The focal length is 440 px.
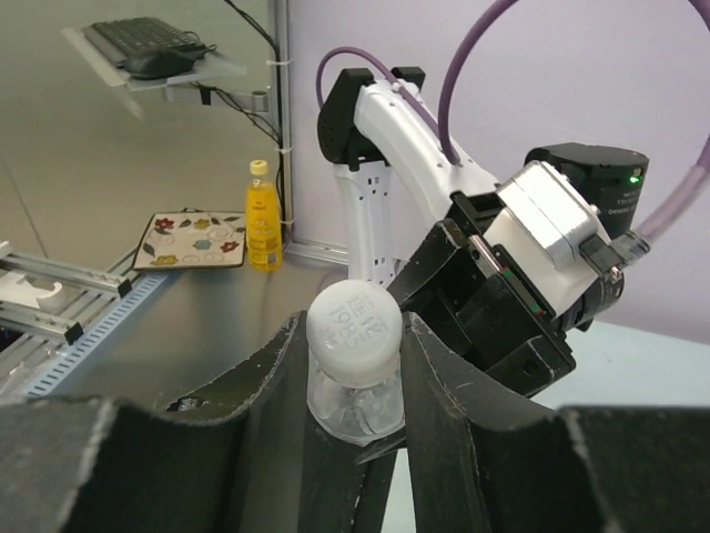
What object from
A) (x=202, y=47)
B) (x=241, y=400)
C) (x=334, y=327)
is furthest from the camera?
(x=202, y=47)

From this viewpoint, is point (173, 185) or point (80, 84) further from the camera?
point (80, 84)

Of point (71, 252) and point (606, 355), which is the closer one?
point (606, 355)

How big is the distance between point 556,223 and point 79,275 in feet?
2.894

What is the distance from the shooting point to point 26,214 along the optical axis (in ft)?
4.723

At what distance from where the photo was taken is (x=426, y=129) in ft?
1.338

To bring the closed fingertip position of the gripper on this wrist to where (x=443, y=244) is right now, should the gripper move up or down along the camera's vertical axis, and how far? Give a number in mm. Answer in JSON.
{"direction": "up", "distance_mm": 31}

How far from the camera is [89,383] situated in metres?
0.646

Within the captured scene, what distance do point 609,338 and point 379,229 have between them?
0.529 metres

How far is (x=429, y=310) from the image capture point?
0.897 ft

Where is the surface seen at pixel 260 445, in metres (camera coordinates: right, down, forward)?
(-0.017, 0.029, 0.072)

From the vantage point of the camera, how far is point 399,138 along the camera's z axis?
0.410 m

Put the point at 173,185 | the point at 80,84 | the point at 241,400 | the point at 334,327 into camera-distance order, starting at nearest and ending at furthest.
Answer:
1. the point at 241,400
2. the point at 334,327
3. the point at 173,185
4. the point at 80,84

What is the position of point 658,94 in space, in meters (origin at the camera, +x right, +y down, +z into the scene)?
(0.454, -0.265, 0.652)

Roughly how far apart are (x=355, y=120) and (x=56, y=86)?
3.758 ft

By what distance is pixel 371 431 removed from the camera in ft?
0.804

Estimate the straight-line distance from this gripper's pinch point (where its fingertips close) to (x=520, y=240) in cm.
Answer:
11.9

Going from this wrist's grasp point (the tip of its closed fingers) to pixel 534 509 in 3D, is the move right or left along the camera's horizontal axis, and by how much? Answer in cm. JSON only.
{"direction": "right", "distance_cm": 1.9}

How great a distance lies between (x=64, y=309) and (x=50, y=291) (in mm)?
47

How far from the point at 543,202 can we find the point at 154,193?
1084 millimetres

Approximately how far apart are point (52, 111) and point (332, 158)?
1.153m

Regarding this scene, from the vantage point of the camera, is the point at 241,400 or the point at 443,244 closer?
the point at 241,400

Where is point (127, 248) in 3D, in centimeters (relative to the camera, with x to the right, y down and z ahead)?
(-55.7, -5.1, 103.0)

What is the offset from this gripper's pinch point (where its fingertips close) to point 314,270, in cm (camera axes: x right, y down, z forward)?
(-9.3, -1.5, 75.6)

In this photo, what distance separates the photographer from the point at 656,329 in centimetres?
87.7

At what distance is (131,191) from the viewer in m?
1.128

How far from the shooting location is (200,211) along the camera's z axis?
1.040 meters
